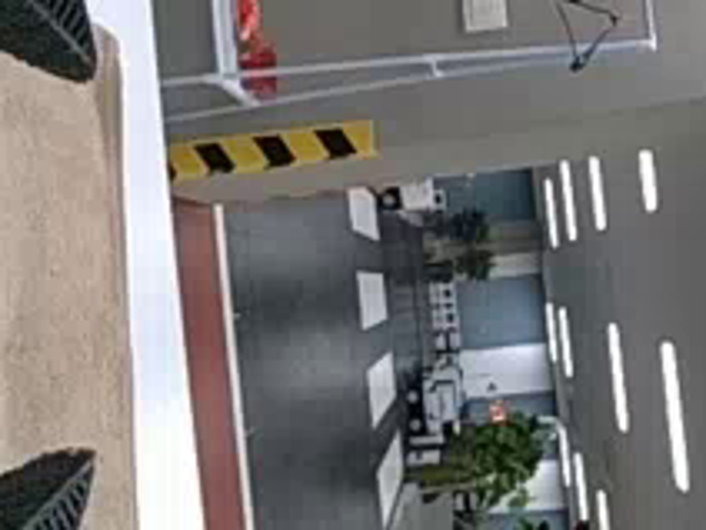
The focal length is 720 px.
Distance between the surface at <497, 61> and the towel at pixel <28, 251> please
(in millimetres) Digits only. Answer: 1851
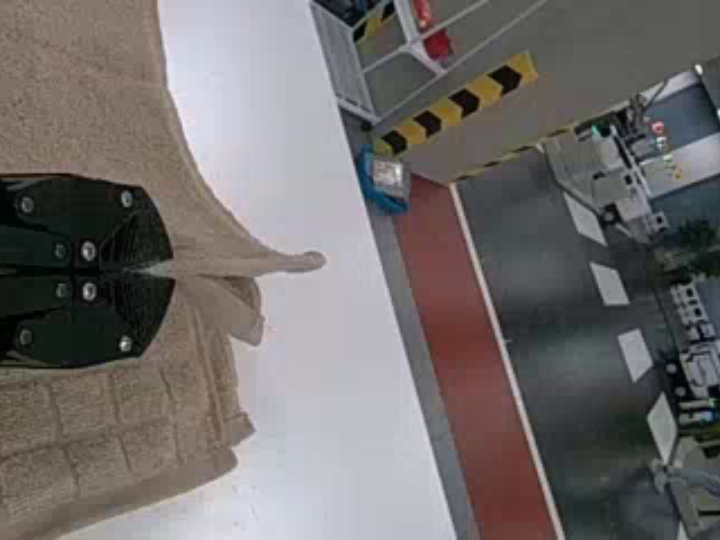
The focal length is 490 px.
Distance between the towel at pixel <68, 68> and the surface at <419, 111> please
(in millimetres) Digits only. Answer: 2120
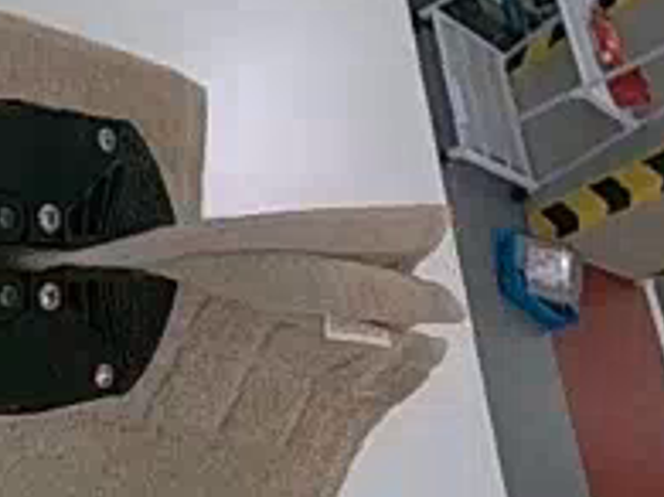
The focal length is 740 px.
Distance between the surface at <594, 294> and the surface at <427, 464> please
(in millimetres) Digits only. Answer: 2363
